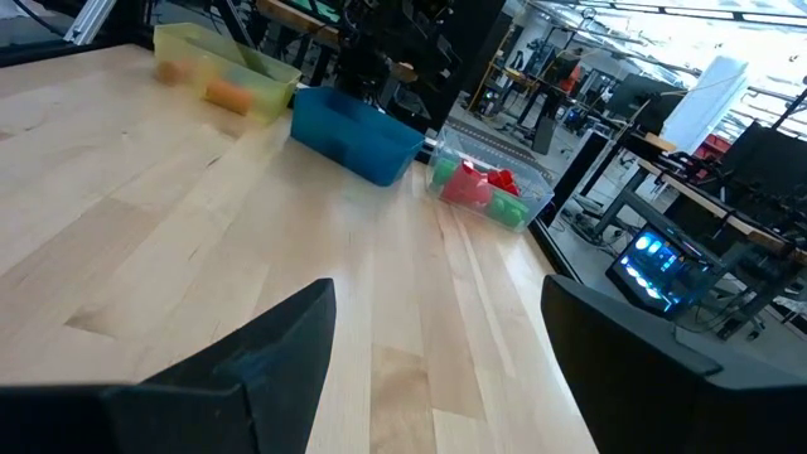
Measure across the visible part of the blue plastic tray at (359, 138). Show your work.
True span ≈ 18.2 cm
Edge pixels: (294, 103), (409, 164)
Span in pixels = √((409 - 294)² + (164 - 103)²) = 130 px
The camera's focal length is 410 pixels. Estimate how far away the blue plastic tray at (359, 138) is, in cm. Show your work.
Depth = focal length × true span / span in pixels = 410 × 18.2 / 130 = 57.4 cm
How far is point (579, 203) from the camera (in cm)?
413.9
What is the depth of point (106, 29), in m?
0.621
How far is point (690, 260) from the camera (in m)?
2.785
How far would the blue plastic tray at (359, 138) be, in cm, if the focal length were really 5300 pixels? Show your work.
Depth = focal length × true span / span in pixels = 5300 × 18.2 / 130 = 742.0 cm
